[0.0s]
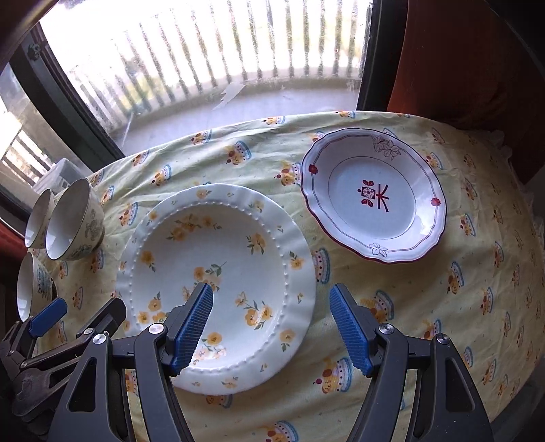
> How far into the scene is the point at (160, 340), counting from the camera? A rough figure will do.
about 70mm
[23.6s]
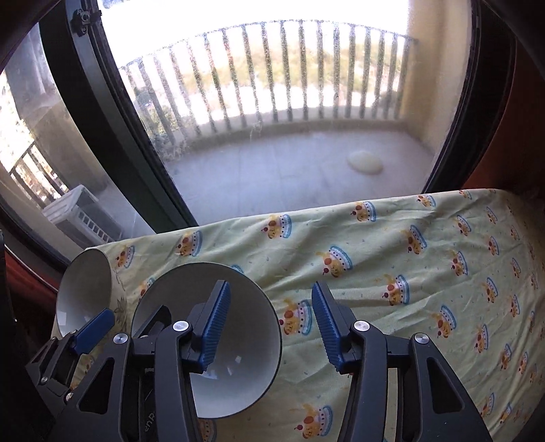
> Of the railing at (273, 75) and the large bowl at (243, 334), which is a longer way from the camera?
the railing
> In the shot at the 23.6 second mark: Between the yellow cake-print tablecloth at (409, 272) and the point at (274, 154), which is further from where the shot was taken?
the point at (274, 154)
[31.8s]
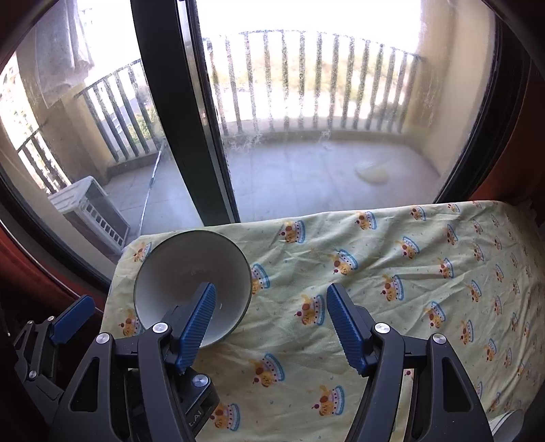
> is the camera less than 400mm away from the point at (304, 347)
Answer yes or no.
yes
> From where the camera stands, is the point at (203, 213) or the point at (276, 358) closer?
the point at (276, 358)
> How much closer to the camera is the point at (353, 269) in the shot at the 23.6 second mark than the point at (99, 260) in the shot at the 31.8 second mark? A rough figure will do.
652mm
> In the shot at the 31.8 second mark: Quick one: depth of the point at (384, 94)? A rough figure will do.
about 321mm
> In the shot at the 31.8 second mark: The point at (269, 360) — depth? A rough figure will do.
about 199mm
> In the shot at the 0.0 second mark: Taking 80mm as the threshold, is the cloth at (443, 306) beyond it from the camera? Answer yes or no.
yes
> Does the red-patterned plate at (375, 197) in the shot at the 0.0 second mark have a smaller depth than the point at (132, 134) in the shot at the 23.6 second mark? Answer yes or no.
yes
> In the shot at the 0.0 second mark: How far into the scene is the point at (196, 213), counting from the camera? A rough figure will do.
about 211mm
